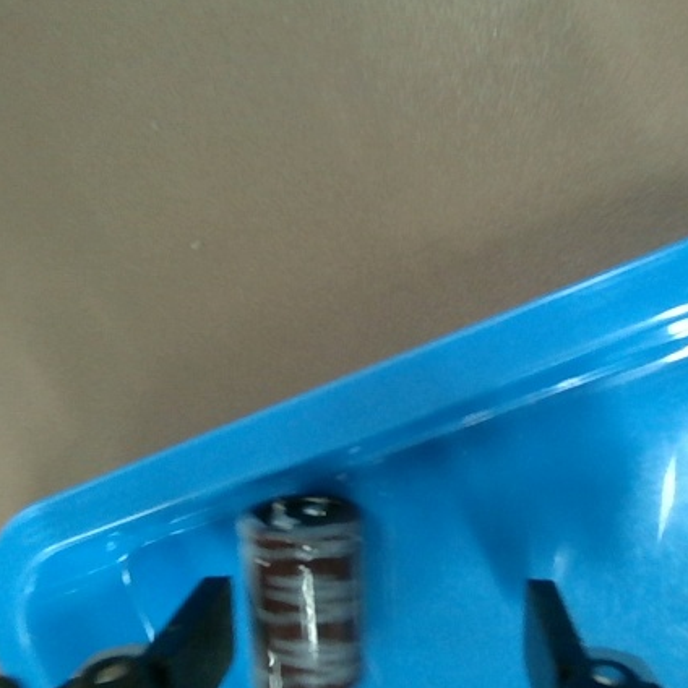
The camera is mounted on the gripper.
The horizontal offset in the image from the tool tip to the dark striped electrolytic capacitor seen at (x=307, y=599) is 0.016 m left.
